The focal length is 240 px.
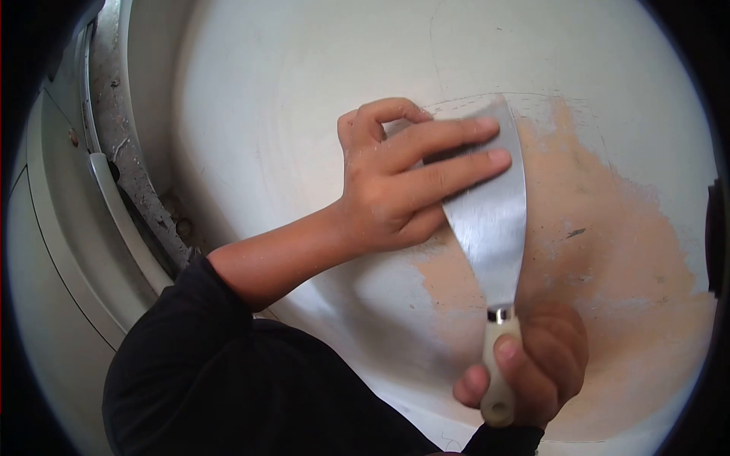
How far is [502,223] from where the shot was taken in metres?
0.117

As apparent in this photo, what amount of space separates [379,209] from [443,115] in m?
0.081

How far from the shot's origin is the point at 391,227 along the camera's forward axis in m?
0.158

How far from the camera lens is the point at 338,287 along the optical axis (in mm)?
426

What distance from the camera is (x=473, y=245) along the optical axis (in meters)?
0.130

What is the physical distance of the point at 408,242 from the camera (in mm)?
167

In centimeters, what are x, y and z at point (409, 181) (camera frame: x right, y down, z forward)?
(2.5, -3.3, 13.2)

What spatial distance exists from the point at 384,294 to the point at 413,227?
208 mm

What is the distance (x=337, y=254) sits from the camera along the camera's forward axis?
210 millimetres

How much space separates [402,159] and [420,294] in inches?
8.27

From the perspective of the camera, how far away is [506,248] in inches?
4.55

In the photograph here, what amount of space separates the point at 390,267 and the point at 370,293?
99mm

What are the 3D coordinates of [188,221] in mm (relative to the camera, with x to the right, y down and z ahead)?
(-1042, -93, 1082)

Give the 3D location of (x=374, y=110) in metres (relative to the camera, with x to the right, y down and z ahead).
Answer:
(0.005, -0.081, 0.135)

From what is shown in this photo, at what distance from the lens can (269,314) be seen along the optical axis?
119.8 centimetres

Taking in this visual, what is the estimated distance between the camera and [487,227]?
0.124 m
